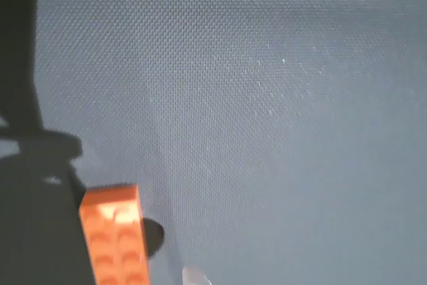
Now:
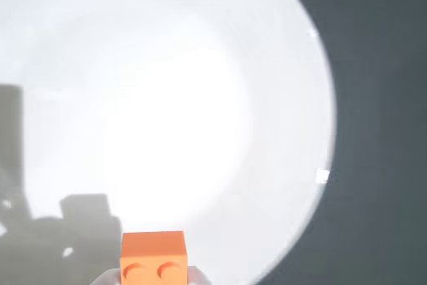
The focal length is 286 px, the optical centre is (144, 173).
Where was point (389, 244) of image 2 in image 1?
out of view
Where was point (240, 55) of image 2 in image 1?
out of view
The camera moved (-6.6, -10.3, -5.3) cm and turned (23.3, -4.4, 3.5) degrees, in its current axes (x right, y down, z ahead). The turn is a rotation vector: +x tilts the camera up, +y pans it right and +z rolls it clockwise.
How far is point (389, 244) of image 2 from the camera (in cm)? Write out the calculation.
Match in image 1: out of view, so can't triangulate
Estimated depth: about 14.5 cm
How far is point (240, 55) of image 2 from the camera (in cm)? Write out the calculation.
Match in image 1: out of view, so can't triangulate
Estimated depth: about 14.1 cm
